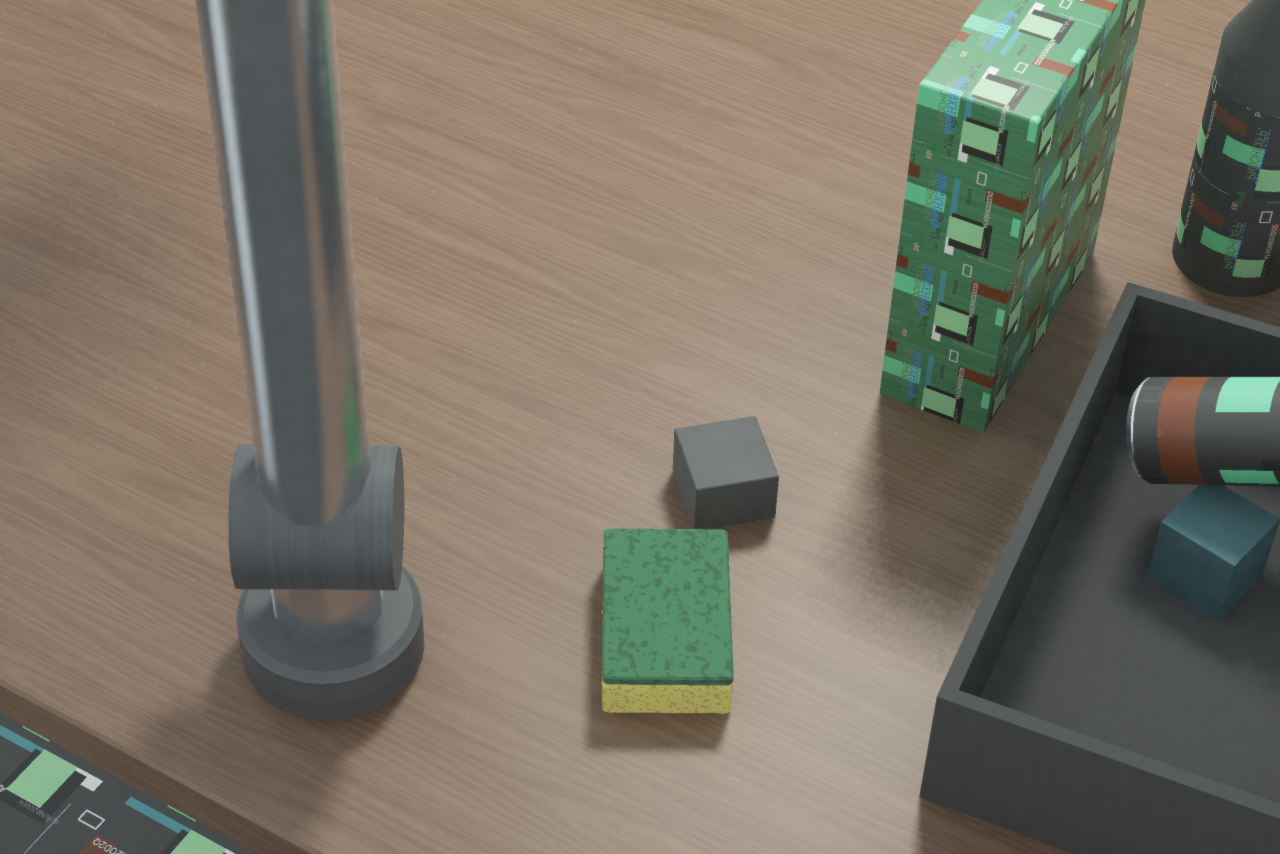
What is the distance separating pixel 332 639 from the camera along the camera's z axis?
1.118 meters

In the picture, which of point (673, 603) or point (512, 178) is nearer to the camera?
point (673, 603)

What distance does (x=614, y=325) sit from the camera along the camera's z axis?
1.329m

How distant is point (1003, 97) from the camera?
114.0cm

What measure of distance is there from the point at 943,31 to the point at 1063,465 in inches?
17.53

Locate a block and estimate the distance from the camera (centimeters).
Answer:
[725,473], 120.9 centimeters

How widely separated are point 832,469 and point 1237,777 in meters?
0.265

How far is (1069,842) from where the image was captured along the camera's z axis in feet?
3.566

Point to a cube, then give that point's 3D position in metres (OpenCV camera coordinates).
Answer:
[1212,549], at (0.276, 0.059, 1.162)

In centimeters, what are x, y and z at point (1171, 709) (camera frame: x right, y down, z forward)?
(25.3, 13.5, 114.6)

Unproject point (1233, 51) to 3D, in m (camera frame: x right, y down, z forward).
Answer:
(0.312, -0.197, 1.264)

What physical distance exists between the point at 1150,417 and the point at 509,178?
0.431 metres

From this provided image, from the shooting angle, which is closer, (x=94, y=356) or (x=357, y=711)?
(x=357, y=711)

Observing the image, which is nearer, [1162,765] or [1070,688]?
[1162,765]

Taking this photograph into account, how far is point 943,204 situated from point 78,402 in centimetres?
46.8

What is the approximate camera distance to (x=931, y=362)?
1261 mm

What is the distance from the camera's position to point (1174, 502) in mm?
1241

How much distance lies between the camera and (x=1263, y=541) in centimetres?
117.4

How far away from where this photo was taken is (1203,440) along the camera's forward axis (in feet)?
3.793
